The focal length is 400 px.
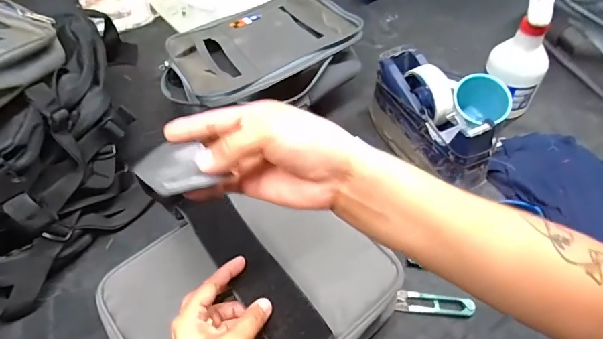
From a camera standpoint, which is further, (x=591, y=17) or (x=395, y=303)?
(x=591, y=17)

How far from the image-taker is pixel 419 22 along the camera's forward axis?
798mm

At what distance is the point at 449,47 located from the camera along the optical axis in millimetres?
736

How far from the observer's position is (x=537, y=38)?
538 mm

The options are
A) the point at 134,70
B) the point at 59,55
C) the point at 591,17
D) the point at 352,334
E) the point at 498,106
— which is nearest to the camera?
the point at 352,334

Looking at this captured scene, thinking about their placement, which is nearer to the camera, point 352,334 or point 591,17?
point 352,334

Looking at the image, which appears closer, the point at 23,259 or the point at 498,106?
the point at 23,259

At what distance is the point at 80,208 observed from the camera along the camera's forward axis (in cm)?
50.5

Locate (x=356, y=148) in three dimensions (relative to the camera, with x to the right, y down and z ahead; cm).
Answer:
(3.4, -1.3, 25.5)

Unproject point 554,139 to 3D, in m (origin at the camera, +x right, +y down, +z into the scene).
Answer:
(0.365, -0.044, 0.583)

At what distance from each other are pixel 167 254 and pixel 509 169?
0.459 m

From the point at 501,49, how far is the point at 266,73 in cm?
33.5

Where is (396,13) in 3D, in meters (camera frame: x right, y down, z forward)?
(0.192, -0.315, 0.818)

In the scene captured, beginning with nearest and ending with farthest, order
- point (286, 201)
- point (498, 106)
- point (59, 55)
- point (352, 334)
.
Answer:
point (286, 201) → point (352, 334) → point (59, 55) → point (498, 106)

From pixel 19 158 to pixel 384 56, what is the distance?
0.462 meters

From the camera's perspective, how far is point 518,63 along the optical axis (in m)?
0.569

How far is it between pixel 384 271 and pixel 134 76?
1.918 ft

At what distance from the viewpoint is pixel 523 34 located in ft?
1.786

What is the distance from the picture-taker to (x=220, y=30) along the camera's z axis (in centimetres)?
65.9

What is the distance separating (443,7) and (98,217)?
2.442ft

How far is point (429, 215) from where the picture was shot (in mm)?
256

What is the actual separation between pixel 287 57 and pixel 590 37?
1.570ft

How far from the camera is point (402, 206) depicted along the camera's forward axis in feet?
0.834
